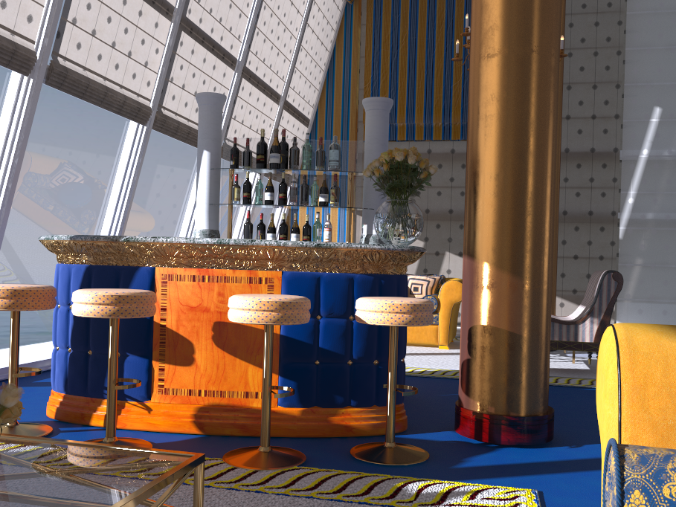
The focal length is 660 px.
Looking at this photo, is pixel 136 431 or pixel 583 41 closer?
pixel 136 431

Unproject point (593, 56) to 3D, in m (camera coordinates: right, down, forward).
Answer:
(3.65, -2.83, 9.47)

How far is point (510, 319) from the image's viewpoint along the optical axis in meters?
3.50

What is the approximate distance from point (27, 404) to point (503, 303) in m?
3.02

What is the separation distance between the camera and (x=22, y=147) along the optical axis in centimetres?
461

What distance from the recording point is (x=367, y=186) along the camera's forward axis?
4908 mm

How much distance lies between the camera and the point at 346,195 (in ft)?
16.2

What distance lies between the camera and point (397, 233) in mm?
3667

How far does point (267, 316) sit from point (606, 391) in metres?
1.85

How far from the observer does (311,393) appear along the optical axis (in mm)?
3575

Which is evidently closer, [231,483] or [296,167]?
[231,483]

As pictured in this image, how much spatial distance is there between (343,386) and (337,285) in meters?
0.56

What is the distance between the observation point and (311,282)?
3.59 meters

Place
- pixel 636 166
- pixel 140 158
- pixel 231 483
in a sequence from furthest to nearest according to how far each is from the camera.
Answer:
pixel 636 166 > pixel 140 158 > pixel 231 483

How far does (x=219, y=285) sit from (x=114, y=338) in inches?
24.8

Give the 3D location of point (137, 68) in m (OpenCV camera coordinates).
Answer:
(-1.71, -1.57, 5.67)

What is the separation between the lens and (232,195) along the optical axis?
4.83m

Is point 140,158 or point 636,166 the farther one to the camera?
point 636,166

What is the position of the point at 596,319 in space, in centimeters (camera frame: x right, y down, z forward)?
(237, 60, 601)

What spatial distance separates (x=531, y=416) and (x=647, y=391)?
2361 mm

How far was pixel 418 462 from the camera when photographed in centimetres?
313

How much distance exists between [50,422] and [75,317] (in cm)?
62

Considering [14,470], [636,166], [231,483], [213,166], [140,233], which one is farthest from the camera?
[140,233]
